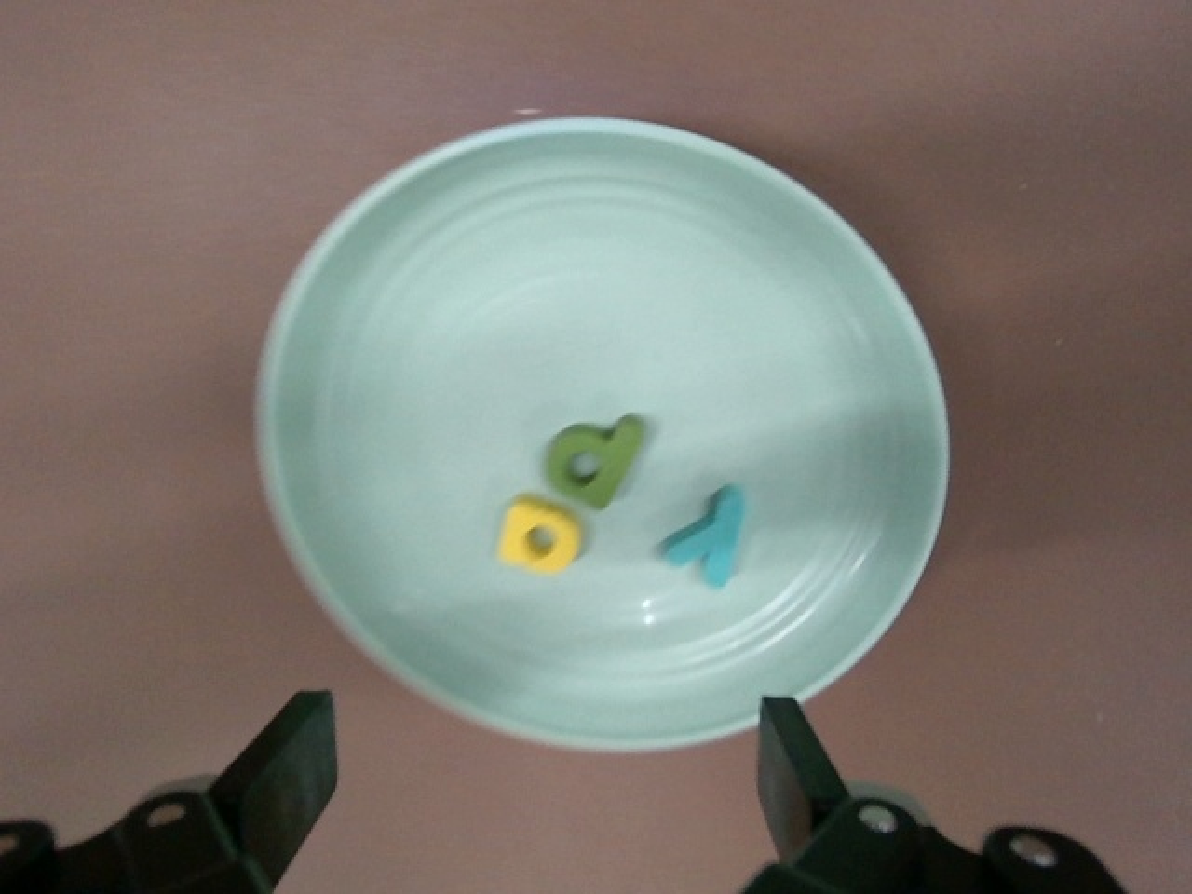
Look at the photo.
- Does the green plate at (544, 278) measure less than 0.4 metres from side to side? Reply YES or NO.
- YES.
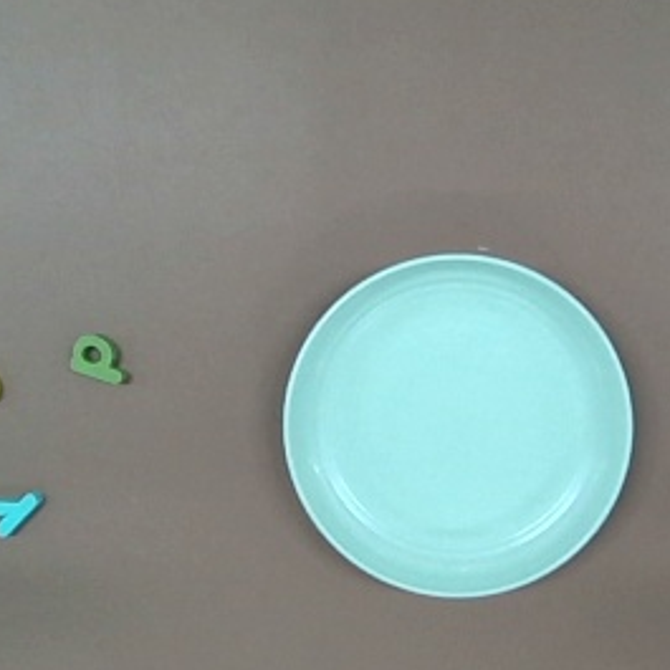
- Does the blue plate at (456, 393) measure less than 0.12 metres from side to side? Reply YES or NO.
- NO.
